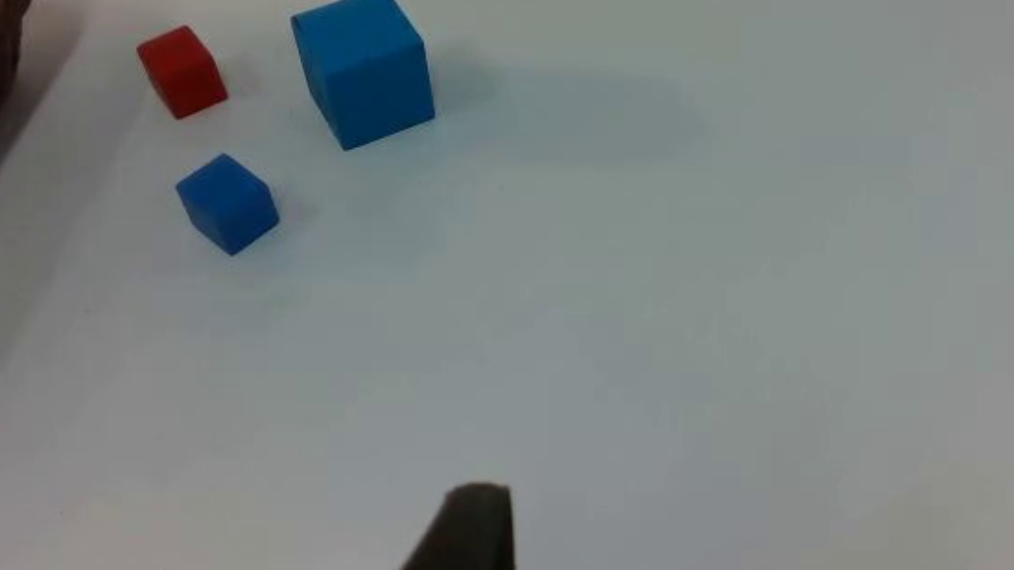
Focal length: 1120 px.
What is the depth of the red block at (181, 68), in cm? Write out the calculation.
Physical span ≈ 4.1 cm
Edges: (164, 34), (202, 110)
Span in pixels = √((202 - 164)² + (110 - 34)²) = 85 px
Distance = focal length × physical span / span in pixels = 1120 × 4.1 / 85 = 54.0 cm
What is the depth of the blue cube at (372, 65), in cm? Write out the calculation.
Physical span ≈ 5.9 cm
Edges: (308, 86), (422, 50)
Span in pixels = √((422 - 308)² + (86 - 50)²) = 120 px
Distance = focal length × physical span / span in pixels = 1120 × 5.9 / 120 = 55.1 cm
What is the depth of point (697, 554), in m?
0.409
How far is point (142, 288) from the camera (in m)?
0.496
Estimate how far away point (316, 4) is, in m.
0.628
